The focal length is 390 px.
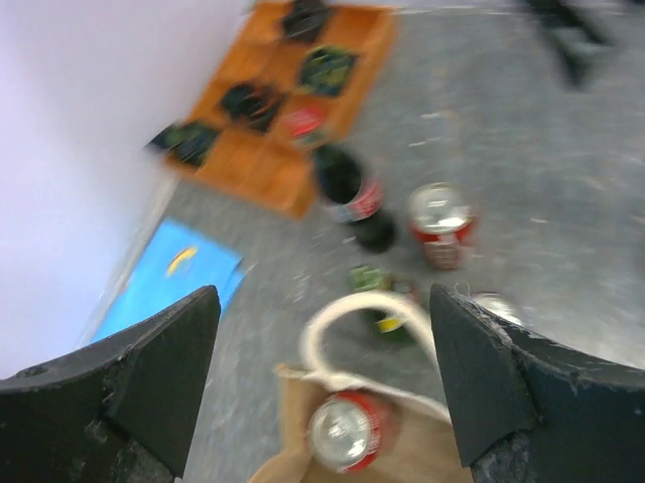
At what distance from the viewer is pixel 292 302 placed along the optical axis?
1.710 feet

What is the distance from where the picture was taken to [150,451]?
0.091 m

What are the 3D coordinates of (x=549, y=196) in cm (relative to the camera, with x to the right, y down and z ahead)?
(25.8, -5.1, 45.6)

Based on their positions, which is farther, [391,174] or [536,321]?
[391,174]

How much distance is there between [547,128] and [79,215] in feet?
2.101

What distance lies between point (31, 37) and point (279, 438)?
55.9 centimetres

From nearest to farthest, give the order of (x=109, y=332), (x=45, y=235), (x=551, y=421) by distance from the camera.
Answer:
1. (x=551, y=421)
2. (x=45, y=235)
3. (x=109, y=332)

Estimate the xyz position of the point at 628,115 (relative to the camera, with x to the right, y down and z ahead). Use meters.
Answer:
(0.352, -0.148, 0.457)

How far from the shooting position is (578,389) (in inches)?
2.37

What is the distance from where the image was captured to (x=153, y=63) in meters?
0.601

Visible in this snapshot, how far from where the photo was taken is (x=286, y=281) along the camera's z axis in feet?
1.754

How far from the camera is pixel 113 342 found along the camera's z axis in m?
0.092

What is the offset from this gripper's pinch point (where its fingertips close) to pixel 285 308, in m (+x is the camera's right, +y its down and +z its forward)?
(-0.055, 0.070, 0.373)

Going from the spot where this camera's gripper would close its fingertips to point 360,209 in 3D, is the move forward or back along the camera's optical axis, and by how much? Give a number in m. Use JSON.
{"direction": "forward", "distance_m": 0.237}

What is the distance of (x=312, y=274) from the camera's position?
52.5cm

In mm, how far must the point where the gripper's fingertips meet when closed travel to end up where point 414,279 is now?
345

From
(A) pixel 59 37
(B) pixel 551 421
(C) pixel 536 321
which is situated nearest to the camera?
(B) pixel 551 421

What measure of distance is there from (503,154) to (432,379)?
0.949ft

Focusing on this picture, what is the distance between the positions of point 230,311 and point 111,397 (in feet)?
1.601

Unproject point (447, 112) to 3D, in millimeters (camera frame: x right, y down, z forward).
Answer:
(164, -177, 540)

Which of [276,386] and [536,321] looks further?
[276,386]

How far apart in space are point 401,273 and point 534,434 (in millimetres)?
415

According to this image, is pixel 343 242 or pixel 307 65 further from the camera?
pixel 307 65

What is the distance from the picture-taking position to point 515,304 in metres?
0.429

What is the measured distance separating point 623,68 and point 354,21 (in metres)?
0.378

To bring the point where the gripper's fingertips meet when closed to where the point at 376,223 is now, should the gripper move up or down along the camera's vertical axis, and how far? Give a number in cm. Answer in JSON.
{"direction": "up", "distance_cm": 3.8}

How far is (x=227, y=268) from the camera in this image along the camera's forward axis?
569mm
